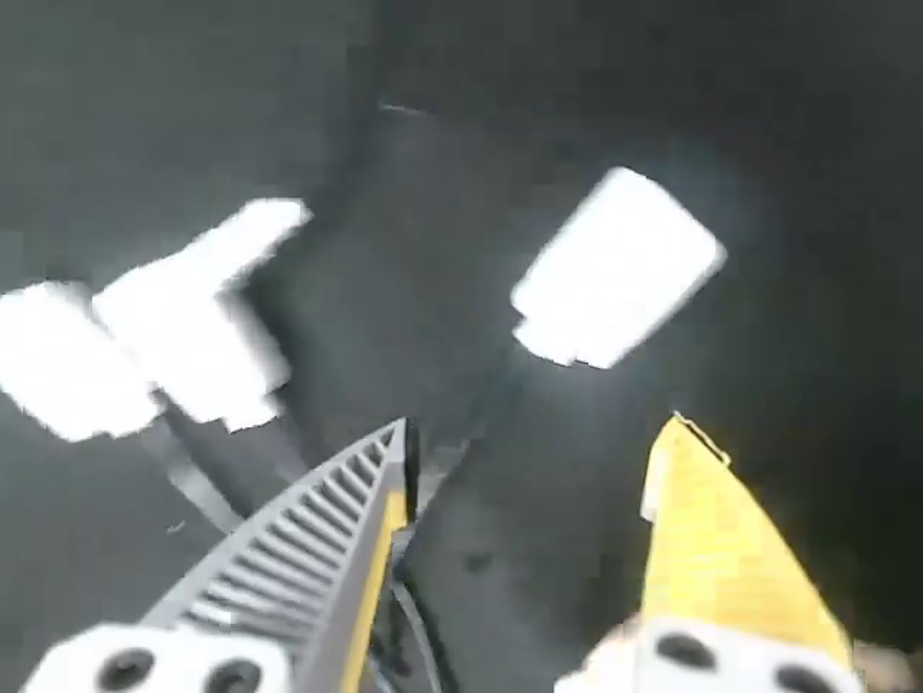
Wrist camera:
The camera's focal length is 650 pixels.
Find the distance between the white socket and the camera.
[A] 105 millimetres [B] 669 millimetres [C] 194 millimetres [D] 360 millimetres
[C] 194 millimetres
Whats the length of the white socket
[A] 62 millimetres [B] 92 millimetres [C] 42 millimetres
[A] 62 millimetres
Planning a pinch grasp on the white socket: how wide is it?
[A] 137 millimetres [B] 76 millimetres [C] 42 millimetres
[C] 42 millimetres
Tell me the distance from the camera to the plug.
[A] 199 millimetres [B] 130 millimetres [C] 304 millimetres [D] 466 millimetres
[A] 199 millimetres
